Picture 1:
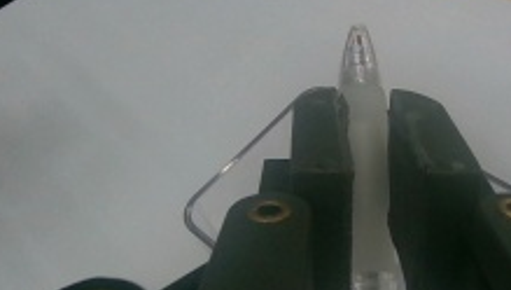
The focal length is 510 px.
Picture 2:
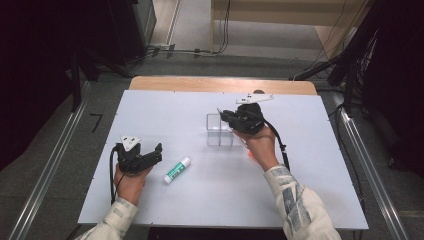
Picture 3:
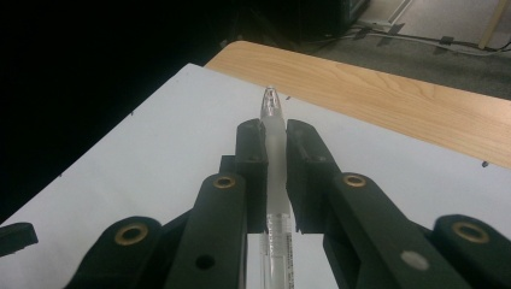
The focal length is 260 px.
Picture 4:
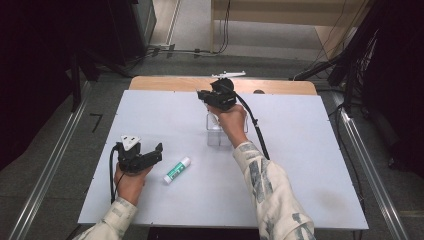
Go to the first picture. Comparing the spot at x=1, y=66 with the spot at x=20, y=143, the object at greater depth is the spot at x=1, y=66.
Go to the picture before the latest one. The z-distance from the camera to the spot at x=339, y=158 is 258 millimeters.
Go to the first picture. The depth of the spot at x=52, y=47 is 387 millimeters.
